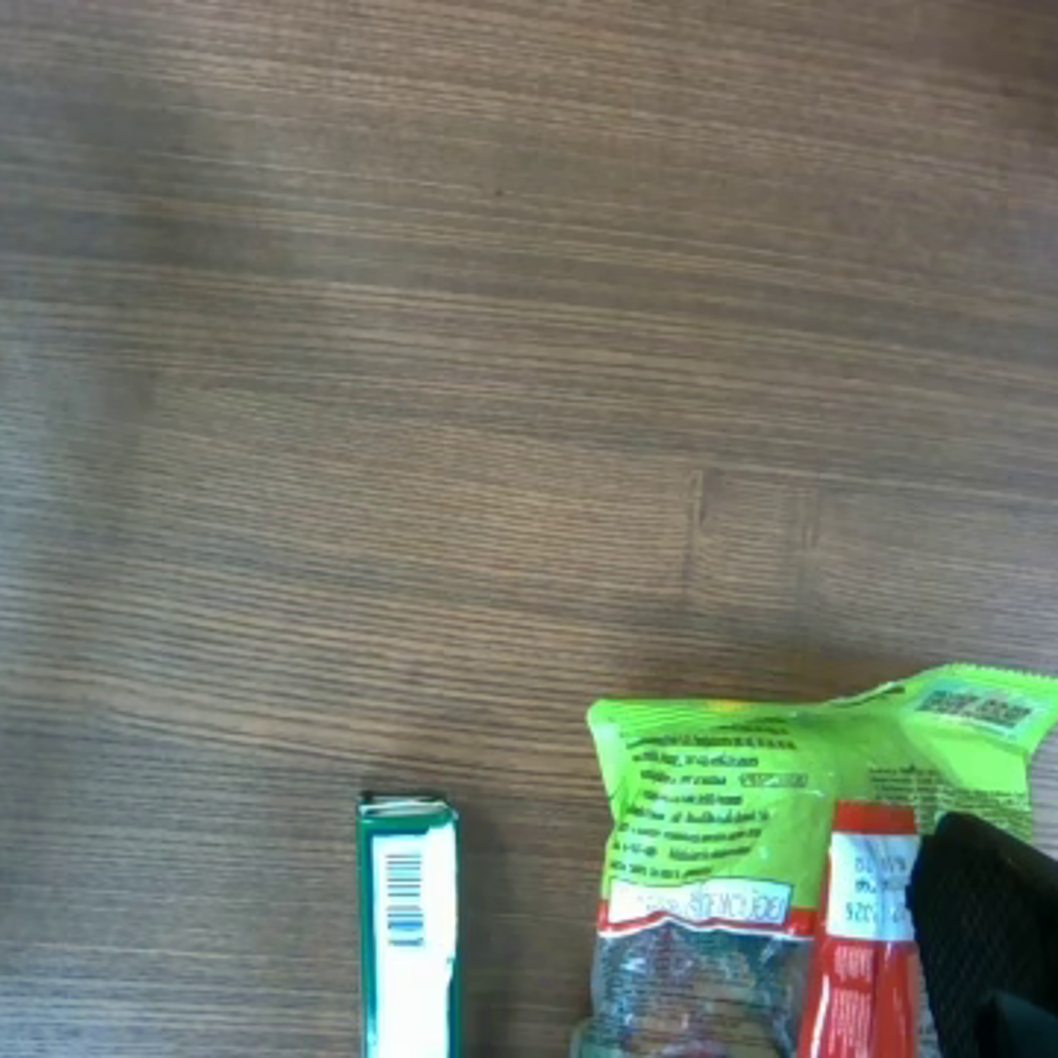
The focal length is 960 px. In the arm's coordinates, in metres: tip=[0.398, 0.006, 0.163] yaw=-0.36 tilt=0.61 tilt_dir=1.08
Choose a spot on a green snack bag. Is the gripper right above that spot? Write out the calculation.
Green snack bag: at (733, 774)
Where the gripper would land: (382, 740)
Gap right in the image ≈ 0.088 m
Gap up in the image ≈ -0.006 m
Image right, in the arm's axes = (cos(yaw), sin(yaw)) = (cos(-0.36), sin(-0.36)) = (0.936, -0.352)
Image up, in the arm's axes = (-sin(yaw), cos(yaw)) = (0.352, 0.936)
Move = gap right × image right + gap up × image up = 0.088 × (0.936, -0.352) + (-0.006) × (0.352, 0.936) = (0.080, -0.037) m
New position = tip + move = (0.398, 0.006) + (0.080, -0.037) = (0.478, -0.031) m
Distance to move = √(0.080² + (-0.037)²) = 0.088 m
Lined up (within 0.02 m)? 0.088 ≥ 0.02, so no
